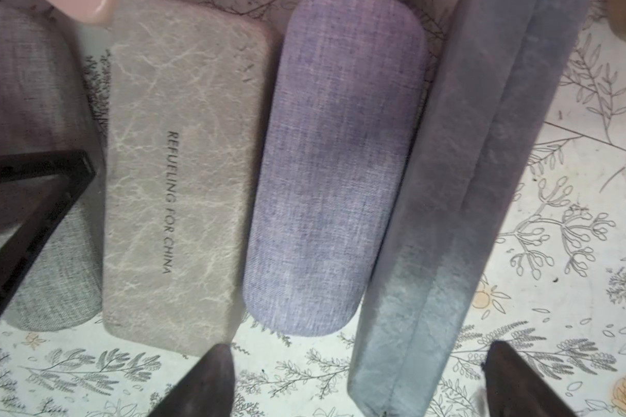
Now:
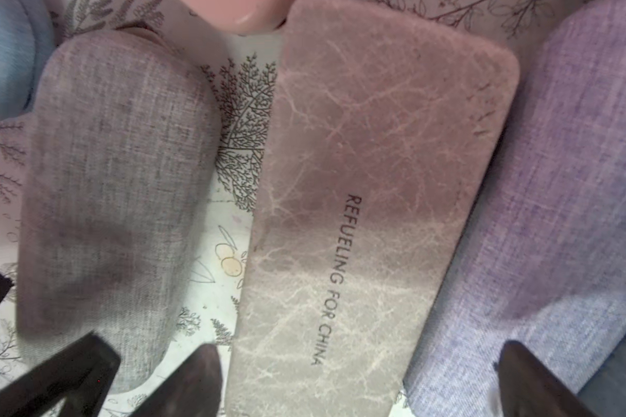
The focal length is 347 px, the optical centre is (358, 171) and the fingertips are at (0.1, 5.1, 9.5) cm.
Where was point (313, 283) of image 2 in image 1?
[154, 203]
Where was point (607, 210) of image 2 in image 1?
[335, 128]
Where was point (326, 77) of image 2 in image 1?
[141, 47]
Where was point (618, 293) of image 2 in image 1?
[367, 195]
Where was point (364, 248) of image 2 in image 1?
[186, 172]
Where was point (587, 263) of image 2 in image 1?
[338, 171]
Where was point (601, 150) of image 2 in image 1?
[317, 85]
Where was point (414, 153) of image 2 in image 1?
[207, 97]
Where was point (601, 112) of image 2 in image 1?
[313, 60]
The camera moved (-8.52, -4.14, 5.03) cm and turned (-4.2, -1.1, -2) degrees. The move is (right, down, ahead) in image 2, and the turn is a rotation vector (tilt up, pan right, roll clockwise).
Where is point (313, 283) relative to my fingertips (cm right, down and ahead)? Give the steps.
In image 1: (154, 203)
Lens distortion: small
Without the rotation = (154, 203) rotated by (4.2, 1.1, 2) degrees = (163, 170)
Shift in x = 163 − 313 = -150 px
Pixels from centre = 163 − 358 = -195 px
Depth = (focal length × move right − pixels from centre × move ahead) ÷ shift = (347 × (-8.52) − (-195) × 5.03) ÷ (-150) = (-2956.44 − (-980.85)) ÷ (-150) = -1975.59 ÷ (-150) = 13.2 cm
Right of the camera ≈ -1.7 cm
Down from the camera ≈ 3.9 cm
From the fingertips = (right, down, depth) − fingertips = (-1.7, 3.9, 13.2) − (0.1, 5.1, 9.5) = (-1.8, -1.2, 3.7) cm
Would the fingertips close on that exact spot? no
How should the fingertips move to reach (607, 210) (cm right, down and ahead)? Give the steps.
In image 1: (335, 128)
Lens distortion: small
Without the rotation = (335, 128) rotated by (4.2, 1.1, 2) degrees = (343, 101)
Shift in x = 343 − 607 = -264 px
Pixels from centre = 343 − 358 = -15 px
Depth = (focal length × move right − pixels from centre × move ahead) ÷ shift = (347 × (-8.52) − (-15) × 5.03) ÷ (-264) = (-2956.44 − (-75.45)) ÷ (-264) = -2880.99 ÷ (-264) = 10.9 cm
Right of the camera = (x − centre x) × depth ÷ focal length = (607 − 358) × 10.9 ÷ 347 = 7.8 cm
Down from the camera = (y − centre y) × depth ÷ focal length = (210 − 171) × 10.9 ÷ 347 = 1.2 cm
From the fingertips = (right, down, depth) − fingertips = (7.8, 1.2, 10.9) − (0.1, 5.1, 9.5) = (7.7, -3.9, 1.4) cm
Would the fingertips close on that exact spot? no
